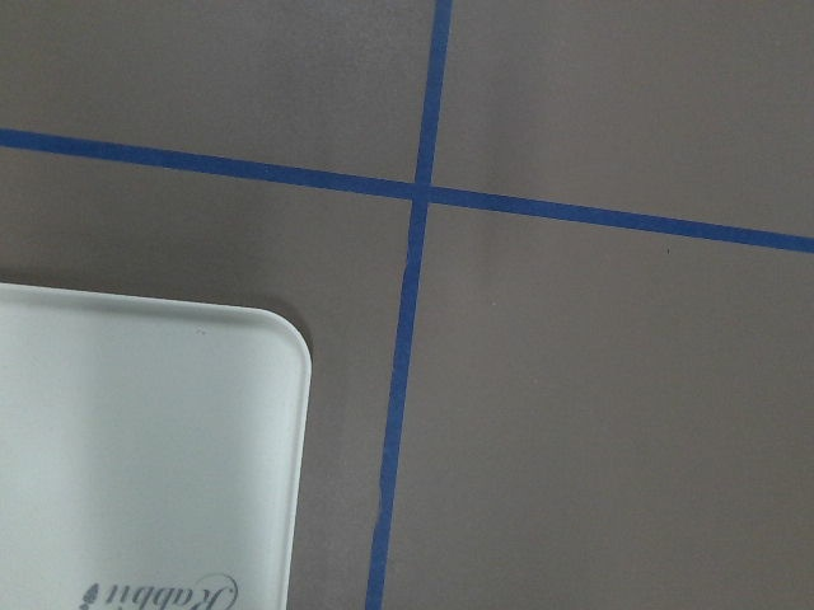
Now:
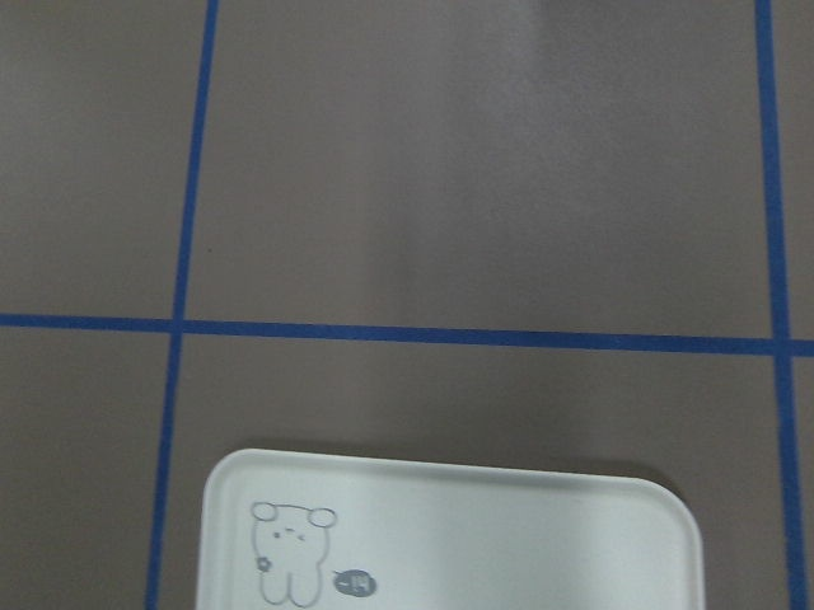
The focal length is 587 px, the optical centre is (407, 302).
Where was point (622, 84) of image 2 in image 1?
out of view
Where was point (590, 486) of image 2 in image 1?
[218, 313]
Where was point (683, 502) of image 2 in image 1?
[308, 334]
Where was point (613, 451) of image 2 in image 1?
[248, 281]
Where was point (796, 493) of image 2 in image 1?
[410, 330]
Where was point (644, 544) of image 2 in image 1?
[265, 372]
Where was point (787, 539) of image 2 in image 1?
[396, 370]
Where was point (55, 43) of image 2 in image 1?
out of view
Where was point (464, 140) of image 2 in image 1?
out of view
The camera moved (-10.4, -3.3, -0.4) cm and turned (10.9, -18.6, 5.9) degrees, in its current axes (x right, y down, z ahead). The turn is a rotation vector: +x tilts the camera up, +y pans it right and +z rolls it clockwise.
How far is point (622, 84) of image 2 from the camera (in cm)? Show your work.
Same point in image 1: out of view, so can't triangulate
Depth ≈ 39.5 cm
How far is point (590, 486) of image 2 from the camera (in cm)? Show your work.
Same point in image 1: (218, 313)
Lens distortion: small
Without the rotation = (218, 313) rotated by (-10.9, 18.6, -5.9) degrees = (421, 433)
Disparity in x = 421 − 590 = -169 px
Pixels from centre = 421 − 407 = 14 px
Depth = (focal length × move right − pixels from centre × move ahead) / disparity = (587 × (-10.4) − 14 × (-0.4)) / (-169) = (-6104.8 − (-5.6)) / (-169) = -6099.2 / (-169) = 36.1 cm
